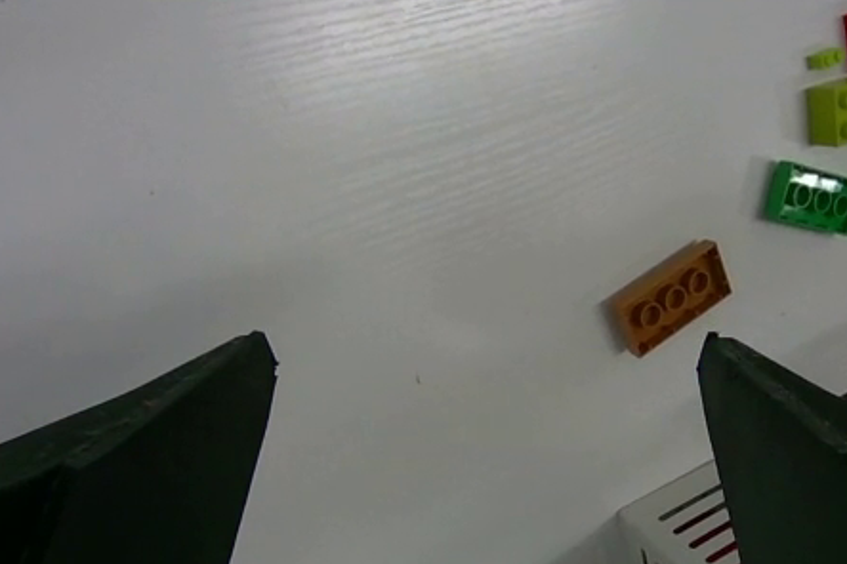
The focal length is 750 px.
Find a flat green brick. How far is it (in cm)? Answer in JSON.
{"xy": [817, 195], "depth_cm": 40.4}
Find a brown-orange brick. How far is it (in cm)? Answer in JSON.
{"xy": [674, 296], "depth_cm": 38.0}
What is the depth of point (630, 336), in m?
0.367
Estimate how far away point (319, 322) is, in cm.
30.7
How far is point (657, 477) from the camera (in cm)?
40.9
